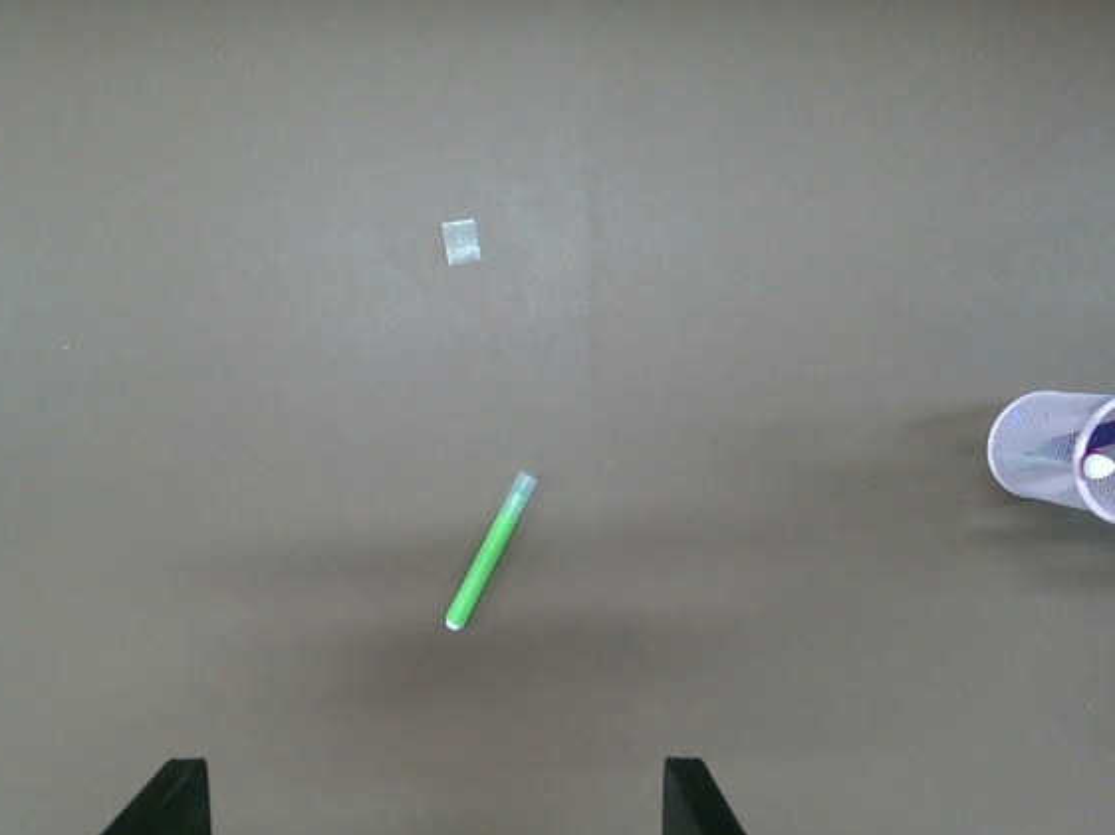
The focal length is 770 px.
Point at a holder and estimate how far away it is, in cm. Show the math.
Pixel: (1056, 447)
Edges: (1050, 391), (1050, 502)
Span in pixels = 502 - 391 = 111 px
True span ~ 7.9 cm
Depth = focal length * true span / span in pixels = 770 * 7.9 / 111 = 54.8 cm
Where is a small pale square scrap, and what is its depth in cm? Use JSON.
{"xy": [463, 242], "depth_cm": 55.4}
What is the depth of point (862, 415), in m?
0.570
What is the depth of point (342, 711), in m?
0.607
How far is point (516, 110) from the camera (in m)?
0.540
